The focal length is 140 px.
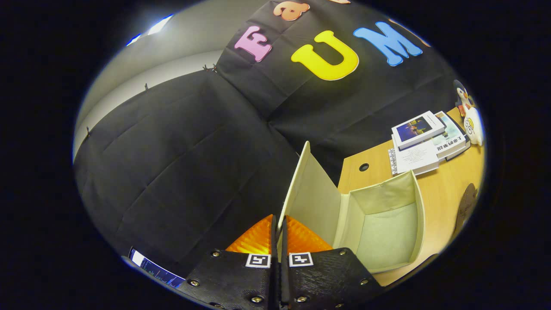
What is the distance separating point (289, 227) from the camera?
0.374 feet

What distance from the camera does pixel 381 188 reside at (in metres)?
0.29

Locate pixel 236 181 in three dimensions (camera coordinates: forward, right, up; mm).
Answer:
(747, -234, -135)

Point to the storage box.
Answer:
[417, 215]

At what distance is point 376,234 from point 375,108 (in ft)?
2.21

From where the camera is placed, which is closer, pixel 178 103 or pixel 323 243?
pixel 323 243

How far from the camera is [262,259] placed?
0.06 meters

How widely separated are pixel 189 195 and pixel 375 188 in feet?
2.48

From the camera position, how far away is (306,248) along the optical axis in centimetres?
8.1

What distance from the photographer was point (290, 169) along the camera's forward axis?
0.98m

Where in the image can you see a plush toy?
[471, 118]

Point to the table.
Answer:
(439, 190)

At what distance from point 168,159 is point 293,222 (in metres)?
0.73

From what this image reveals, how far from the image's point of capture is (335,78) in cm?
57.5

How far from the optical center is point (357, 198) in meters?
0.34

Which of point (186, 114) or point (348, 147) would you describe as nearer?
point (186, 114)

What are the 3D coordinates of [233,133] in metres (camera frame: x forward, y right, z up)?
(0.821, -0.281, 0.192)

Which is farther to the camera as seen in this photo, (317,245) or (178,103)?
(178,103)

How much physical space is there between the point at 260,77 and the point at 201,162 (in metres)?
0.71

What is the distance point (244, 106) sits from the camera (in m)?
0.92
